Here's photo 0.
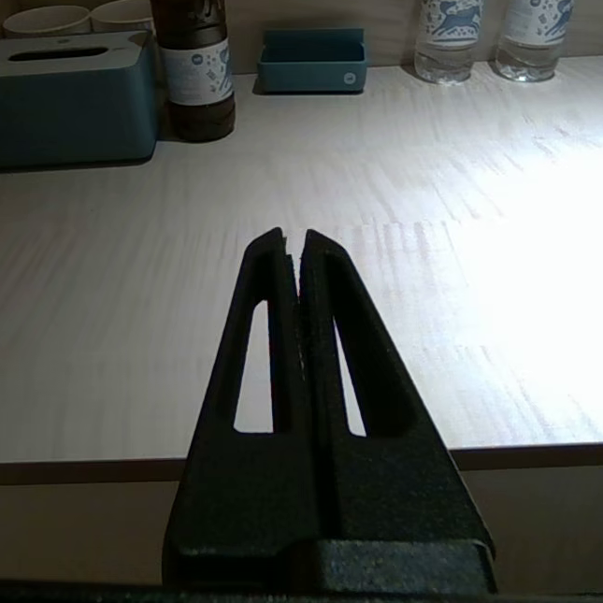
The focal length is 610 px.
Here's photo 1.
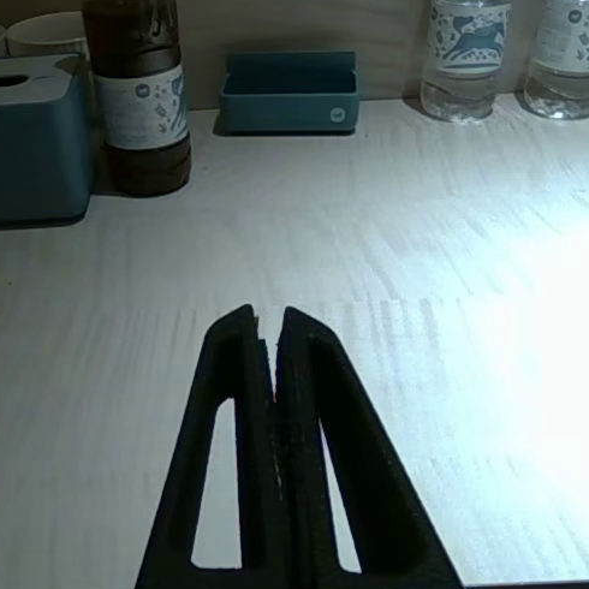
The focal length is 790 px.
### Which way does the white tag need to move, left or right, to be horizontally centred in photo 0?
right

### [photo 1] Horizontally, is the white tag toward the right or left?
left

